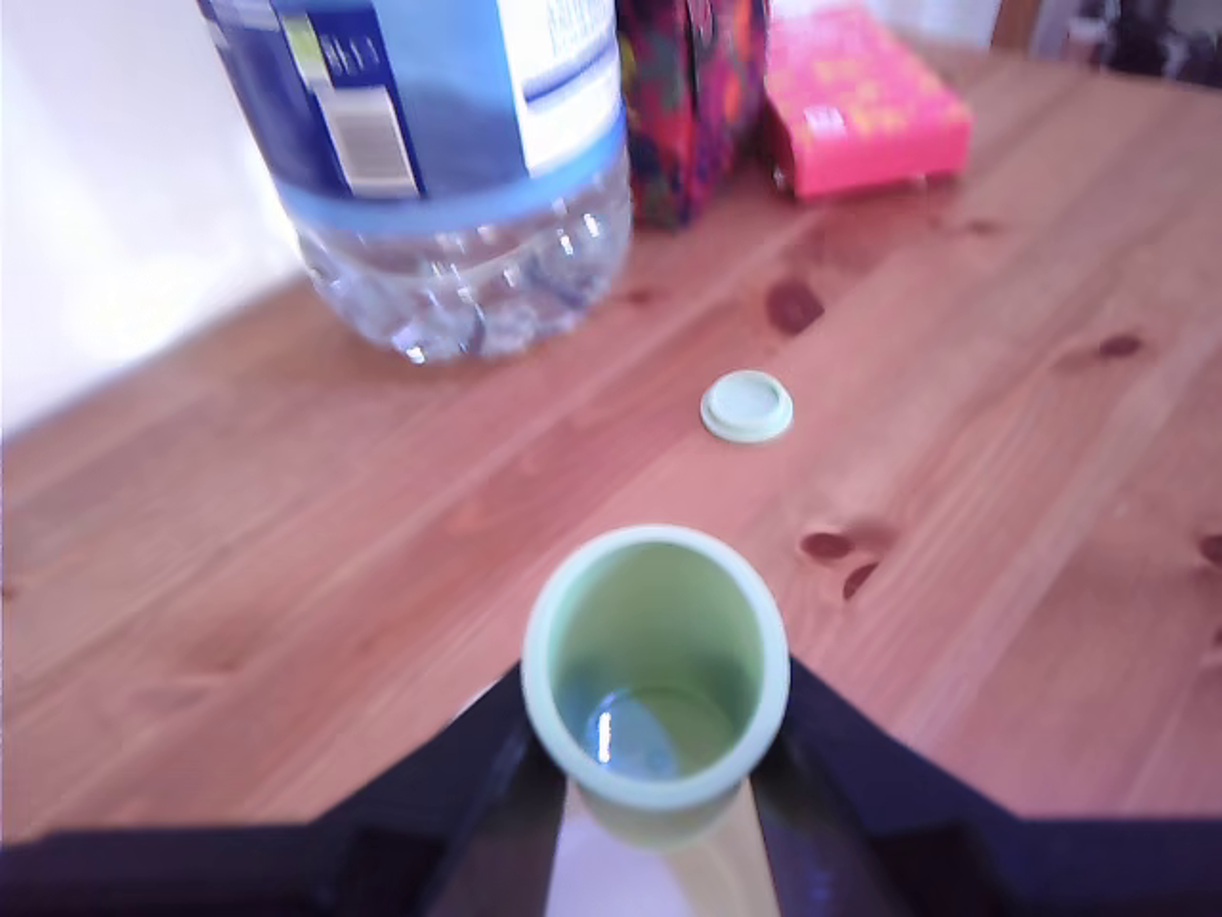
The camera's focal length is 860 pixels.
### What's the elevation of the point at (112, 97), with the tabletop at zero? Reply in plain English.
Its height is 110 mm.

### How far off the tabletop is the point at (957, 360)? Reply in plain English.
Its height is 0 mm.

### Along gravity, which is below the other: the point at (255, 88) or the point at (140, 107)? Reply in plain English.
It's the point at (140, 107).

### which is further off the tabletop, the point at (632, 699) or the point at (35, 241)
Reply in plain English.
The point at (632, 699) is higher.

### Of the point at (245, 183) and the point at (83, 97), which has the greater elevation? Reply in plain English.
The point at (83, 97) is higher.

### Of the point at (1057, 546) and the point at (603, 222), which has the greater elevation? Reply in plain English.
It's the point at (603, 222).

